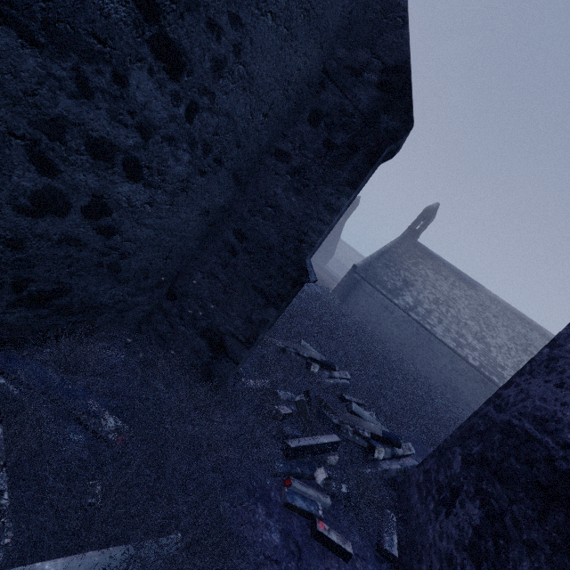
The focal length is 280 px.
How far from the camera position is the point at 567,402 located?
3170 mm

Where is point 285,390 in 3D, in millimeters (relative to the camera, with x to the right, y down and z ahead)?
(8, 1907, 5148)

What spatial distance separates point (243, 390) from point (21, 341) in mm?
2469

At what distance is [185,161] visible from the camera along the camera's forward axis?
98.7 inches

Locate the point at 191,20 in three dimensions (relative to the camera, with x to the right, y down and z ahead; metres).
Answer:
(-0.61, -1.72, 1.86)

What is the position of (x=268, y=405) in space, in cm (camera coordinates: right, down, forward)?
(-22, 164, 388)

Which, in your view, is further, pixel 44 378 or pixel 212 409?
pixel 212 409

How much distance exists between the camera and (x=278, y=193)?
316 cm

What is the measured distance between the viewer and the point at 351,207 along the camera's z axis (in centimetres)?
4738

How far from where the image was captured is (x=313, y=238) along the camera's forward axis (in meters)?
3.15

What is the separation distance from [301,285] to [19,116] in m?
2.81

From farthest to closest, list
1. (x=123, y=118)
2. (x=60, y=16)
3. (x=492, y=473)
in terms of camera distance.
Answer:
1. (x=492, y=473)
2. (x=123, y=118)
3. (x=60, y=16)

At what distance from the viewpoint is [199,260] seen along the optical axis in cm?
341

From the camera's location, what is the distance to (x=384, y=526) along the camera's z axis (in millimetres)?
3873

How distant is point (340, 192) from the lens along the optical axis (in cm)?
306

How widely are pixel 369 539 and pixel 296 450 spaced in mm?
1510

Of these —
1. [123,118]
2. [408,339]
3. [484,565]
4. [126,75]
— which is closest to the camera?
[126,75]

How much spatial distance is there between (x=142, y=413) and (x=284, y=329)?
5.26m

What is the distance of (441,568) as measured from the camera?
9.64 feet

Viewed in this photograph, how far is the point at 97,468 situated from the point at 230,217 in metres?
2.57

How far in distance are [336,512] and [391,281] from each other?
22608mm

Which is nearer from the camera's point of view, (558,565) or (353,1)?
(558,565)

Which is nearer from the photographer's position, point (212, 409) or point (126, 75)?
point (126, 75)
